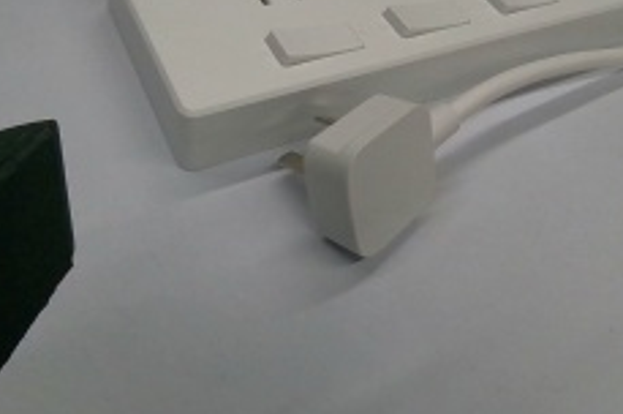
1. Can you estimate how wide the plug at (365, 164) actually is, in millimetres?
40 millimetres
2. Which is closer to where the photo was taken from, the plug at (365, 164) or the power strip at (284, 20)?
The plug
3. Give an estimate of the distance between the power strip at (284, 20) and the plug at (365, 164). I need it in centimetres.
6.8 centimetres
